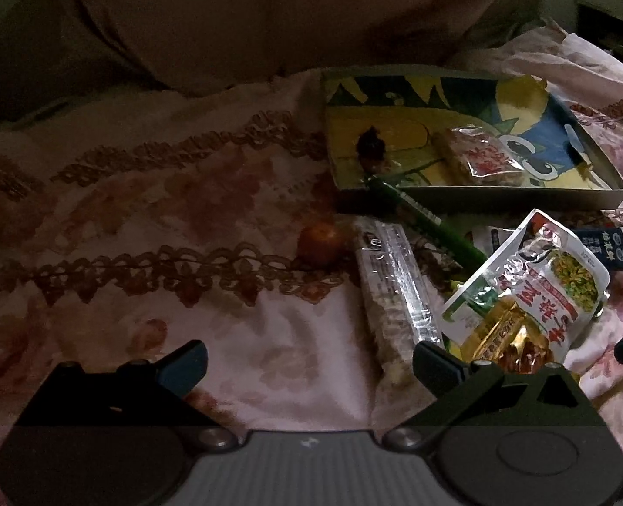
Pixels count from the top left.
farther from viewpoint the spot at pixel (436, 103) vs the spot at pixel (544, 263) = The spot at pixel (436, 103)
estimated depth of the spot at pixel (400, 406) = 15 centimetres
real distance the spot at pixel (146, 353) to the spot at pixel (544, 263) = 29 centimetres
